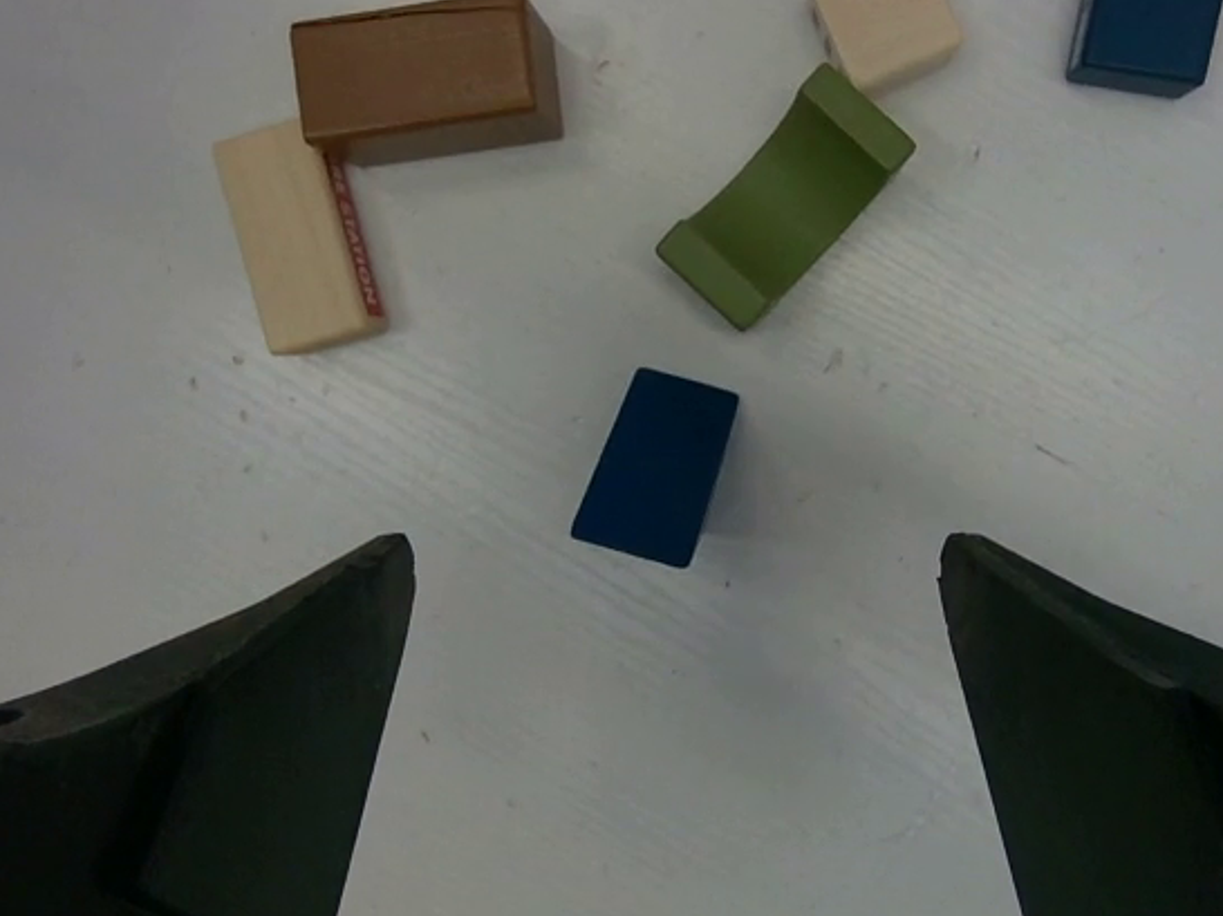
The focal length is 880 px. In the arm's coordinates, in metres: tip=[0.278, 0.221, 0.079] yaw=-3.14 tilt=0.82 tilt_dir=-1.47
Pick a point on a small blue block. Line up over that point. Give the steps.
Small blue block: pixel (655, 478)
Going straight down, the gripper lands at: (714, 485)
Gap right in the picture ≈ -0.015 m
Gap up in the picture ≈ 0.002 m
Picture right, in the arm's axes = (cos(yaw), sin(yaw)) = (cos(-3.14), sin(-3.14)) = (-1.000, -0.002)
Picture up, in the arm's axes = (-sin(yaw), cos(yaw)) = (0.002, -1.000)
Move = gap right * picture right + gap up * picture up = -0.015 * (-1.000, -0.002) + 0.002 * (0.002, -1.000) = (0.015, -0.002) m
New position = tip + move = (0.278, 0.221) + (0.015, -0.002) = (0.293, 0.219) m
Distance to move = sqrt(0.015^2 + (-0.002)^2) = 0.015 m
Lined up to begin with (within 0.02 m)? 0.015 < 0.02, so yes
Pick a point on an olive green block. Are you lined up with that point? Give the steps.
Olive green block: pixel (744, 249)
Going straight down, the gripper lands at: (714, 485)
Gap right in the picture ≈ 0.007 m
Gap up in the picture ≈ 0.058 m
Picture right, in the arm's axes = (cos(yaw), sin(yaw)) = (cos(-3.14), sin(-3.14)) = (-1.000, -0.002)
Picture up, in the arm's axes = (-sin(yaw), cos(yaw)) = (0.002, -1.000)
Move = gap right * picture right + gap up * picture up = 0.007 * (-1.000, -0.002) + 0.058 * (0.002, -1.000) = (-0.007, -0.058) m
New position = tip + move = (0.278, 0.221) + (-0.007, -0.058) = (0.271, 0.163) m
Distance to move = sqrt((-0.007)^2 + (-0.058)^2) = 0.058 m
Lined up (within 0.02 m)? 0.058 >= 0.02, so no
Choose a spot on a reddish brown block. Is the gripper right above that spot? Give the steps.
Reddish brown block: pixel (455, 75)
Going straight down, the gripper lands at: (714, 485)
Gap right in the picture ≈ -0.064 m
Gap up in the picture ≈ 0.101 m
Picture right, in the arm's axes = (cos(yaw), sin(yaw)) = (cos(-3.14), sin(-3.14)) = (-1.000, -0.002)
Picture up, in the arm's axes = (-sin(yaw), cos(yaw)) = (0.002, -1.000)
Move = gap right * picture right + gap up * picture up = -0.064 * (-1.000, -0.002) + 0.101 * (0.002, -1.000) = (0.064, -0.101) m
New position = tip + move = (0.278, 0.221) + (0.064, -0.101) = (0.342, 0.120) m
Distance to move = sqrt(0.064^2 + (-0.101)^2) = 0.120 m
Lined up (within 0.02 m)? 0.120 >= 0.02, so no
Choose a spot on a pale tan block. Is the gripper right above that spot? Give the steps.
Pale tan block: pixel (292, 202)
Going straight down, the gripper lands at: (714, 485)
Gap right in the picture ≈ -0.117 m
Gap up in the picture ≈ 0.074 m
Picture right, in the arm's axes = (cos(yaw), sin(yaw)) = (cos(-3.14), sin(-3.14)) = (-1.000, -0.002)
Picture up, in the arm's axes = (-sin(yaw), cos(yaw)) = (0.002, -1.000)
Move = gap right * picture right + gap up * picture up = -0.117 * (-1.000, -0.002) + 0.074 * (0.002, -1.000) = (0.117, -0.074) m
New position = tip + move = (0.278, 0.221) + (0.117, -0.074) = (0.395, 0.147) m
Distance to move = sqrt(0.117^2 + (-0.074)^2) = 0.138 m
Lined up (within 0.02 m)? 0.138 >= 0.02, so no
